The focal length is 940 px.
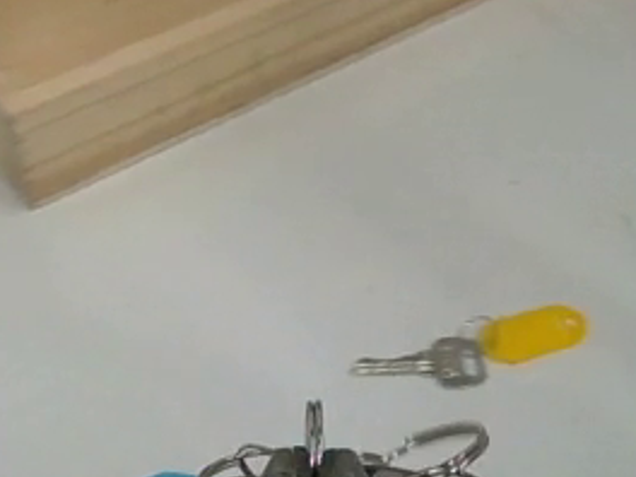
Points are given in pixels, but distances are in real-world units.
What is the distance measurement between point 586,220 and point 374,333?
0.124 meters

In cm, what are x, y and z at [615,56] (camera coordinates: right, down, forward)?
(16.6, -10.0, 53.7)

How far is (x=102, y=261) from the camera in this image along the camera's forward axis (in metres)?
0.406

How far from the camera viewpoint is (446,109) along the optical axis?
49.3cm

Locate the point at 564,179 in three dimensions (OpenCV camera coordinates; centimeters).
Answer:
(11.9, -2.8, 45.7)

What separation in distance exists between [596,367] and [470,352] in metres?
0.051

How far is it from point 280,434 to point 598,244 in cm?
17.7

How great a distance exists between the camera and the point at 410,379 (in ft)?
1.197

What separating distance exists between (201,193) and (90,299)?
3.12 inches

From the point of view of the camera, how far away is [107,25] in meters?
0.532

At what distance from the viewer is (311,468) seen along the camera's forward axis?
13.1 cm

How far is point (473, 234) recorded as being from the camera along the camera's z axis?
1.399ft

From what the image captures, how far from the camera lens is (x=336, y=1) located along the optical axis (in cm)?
48.8

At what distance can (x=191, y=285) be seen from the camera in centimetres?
39.7

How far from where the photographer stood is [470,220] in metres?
0.433

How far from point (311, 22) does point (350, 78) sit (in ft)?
0.130

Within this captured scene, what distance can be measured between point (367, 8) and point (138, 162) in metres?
0.149

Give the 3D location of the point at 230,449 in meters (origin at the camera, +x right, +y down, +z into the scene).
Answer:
(-0.032, 0.077, 0.339)
